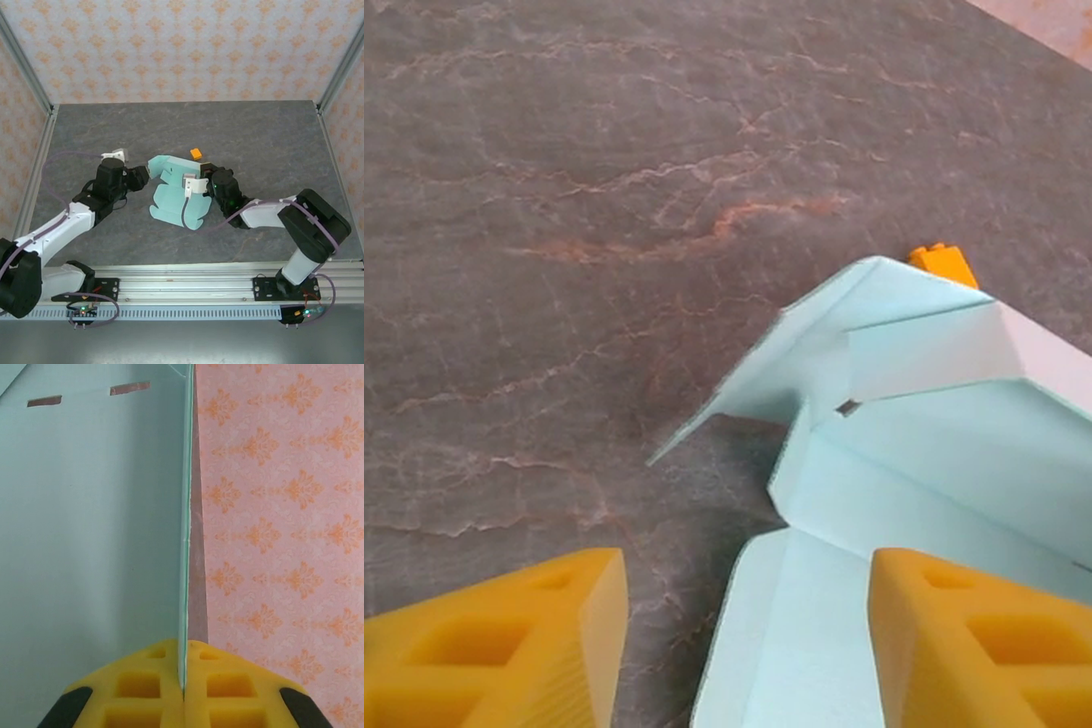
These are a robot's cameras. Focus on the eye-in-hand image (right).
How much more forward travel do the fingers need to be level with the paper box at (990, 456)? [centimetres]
13.3 centimeters in the pointing direction.

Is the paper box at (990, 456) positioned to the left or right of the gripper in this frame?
My answer: right.

